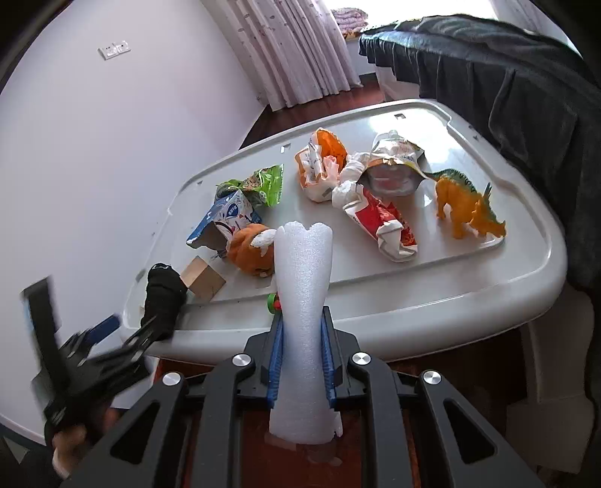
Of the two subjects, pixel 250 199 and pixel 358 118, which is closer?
pixel 250 199

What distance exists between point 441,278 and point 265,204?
21.3 centimetres

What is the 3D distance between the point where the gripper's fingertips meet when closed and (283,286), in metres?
0.03

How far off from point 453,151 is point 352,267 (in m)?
0.23

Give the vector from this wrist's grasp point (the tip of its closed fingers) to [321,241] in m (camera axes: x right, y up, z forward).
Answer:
(0.010, 0.048, 0.014)

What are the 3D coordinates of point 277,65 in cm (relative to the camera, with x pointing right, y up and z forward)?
(-21.4, 158.5, 138.0)

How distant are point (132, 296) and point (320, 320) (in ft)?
1.31

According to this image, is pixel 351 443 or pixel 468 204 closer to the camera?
pixel 468 204

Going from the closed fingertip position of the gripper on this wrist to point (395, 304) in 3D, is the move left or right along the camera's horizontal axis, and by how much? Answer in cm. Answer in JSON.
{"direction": "right", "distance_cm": 7.2}

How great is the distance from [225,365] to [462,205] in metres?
0.20

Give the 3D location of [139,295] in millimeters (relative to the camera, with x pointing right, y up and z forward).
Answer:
(-290, -62, 333)

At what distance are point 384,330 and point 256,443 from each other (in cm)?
48.7

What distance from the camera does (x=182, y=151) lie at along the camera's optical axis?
0.83m

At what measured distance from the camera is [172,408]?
4.9 cm

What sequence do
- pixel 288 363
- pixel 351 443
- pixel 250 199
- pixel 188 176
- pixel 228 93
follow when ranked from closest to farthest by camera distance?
1. pixel 288 363
2. pixel 250 199
3. pixel 351 443
4. pixel 188 176
5. pixel 228 93

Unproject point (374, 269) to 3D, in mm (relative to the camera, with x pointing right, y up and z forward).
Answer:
(63, -8, 198)

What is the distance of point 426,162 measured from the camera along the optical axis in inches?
9.93

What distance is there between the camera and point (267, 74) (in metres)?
1.45

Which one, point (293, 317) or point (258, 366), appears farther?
point (293, 317)

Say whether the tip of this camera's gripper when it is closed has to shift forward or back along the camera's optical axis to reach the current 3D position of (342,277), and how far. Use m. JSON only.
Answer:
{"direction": "forward", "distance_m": 0.077}

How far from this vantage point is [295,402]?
9.6 centimetres

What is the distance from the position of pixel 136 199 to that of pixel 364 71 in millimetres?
2031

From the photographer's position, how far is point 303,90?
1570mm

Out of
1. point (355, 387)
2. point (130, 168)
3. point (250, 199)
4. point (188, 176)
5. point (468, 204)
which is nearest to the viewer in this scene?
point (355, 387)

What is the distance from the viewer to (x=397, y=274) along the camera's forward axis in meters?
0.19

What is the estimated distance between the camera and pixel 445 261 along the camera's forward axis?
17.5 cm

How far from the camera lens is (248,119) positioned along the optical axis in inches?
56.99
